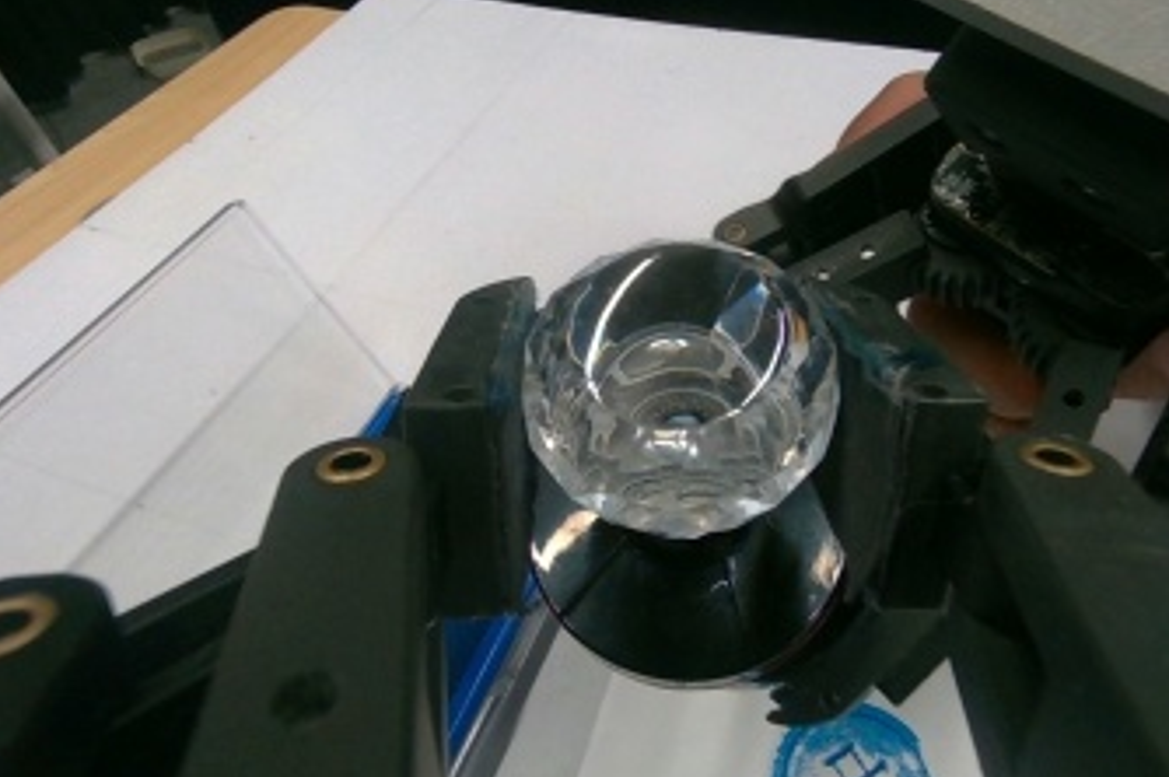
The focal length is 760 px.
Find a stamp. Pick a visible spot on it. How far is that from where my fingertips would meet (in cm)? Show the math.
Where the fingertips would meet: pixel (661, 359), depth ≈ 10.8 cm
Stamp: pixel (852, 768), depth ≈ 20.5 cm
Forward = object depth − fingertip depth = 20.5 − 10.8 = 9.7 cm
Right of the fingertips ≈ 5.6 cm
Down from the fingertips ≈ 10.7 cm
Straight-line distance = √(forward² + right² + down²) = √(9.7² + 5.6² + 10.7²) = 15.5 cm
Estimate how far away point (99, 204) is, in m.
0.402
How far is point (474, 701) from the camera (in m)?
0.207
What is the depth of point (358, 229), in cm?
36.6
